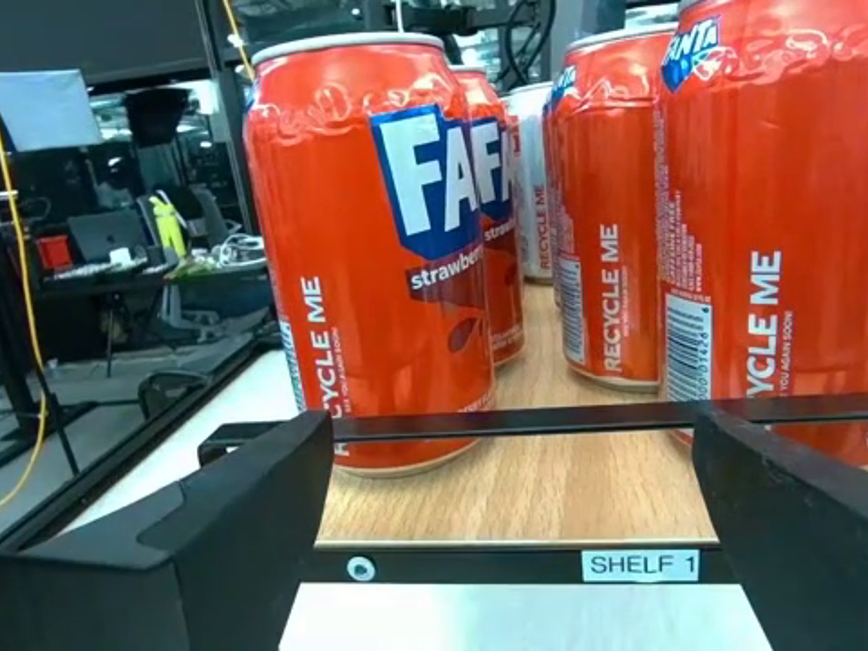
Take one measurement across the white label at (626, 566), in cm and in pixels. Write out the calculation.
Actual size ≈ 2.3 cm
Endpoints: (583, 566), (698, 566)
Size in the image = 698 − 583 = 115 px
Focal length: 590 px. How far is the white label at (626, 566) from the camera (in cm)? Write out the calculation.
Depth = focal length × actual size ÷ size in the image = 590 × 2.3 ÷ 115 = 11.8 cm
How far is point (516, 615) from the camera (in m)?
0.315
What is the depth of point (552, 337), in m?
0.290
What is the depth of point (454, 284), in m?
0.168
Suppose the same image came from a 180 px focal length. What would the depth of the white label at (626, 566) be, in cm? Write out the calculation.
Depth = focal length × actual size ÷ size in the image = 180 × 2.3 ÷ 115 = 3.6 cm
